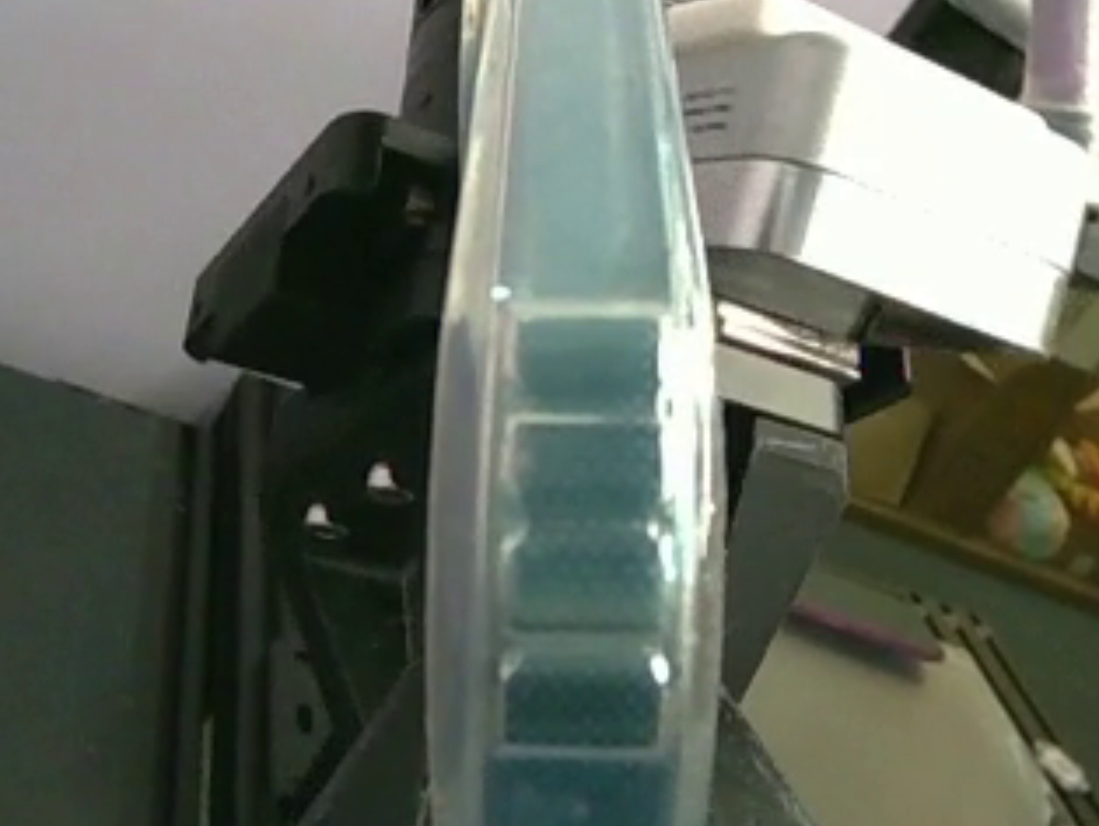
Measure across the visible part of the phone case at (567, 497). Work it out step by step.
Real size ≈ 1.3 cm
Edge pixels: (428, 497), (722, 497)
Size in the image = 722 - 428 = 294 px
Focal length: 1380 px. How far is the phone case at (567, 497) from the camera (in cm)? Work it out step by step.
Depth = focal length × real size / size in the image = 1380 × 1.3 / 294 = 6.1 cm
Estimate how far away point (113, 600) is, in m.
0.57
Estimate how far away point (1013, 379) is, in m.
3.38
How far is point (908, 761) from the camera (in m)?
0.79
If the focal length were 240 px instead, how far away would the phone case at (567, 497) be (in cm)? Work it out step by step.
Depth = focal length × real size / size in the image = 240 × 1.3 / 294 = 1.1 cm
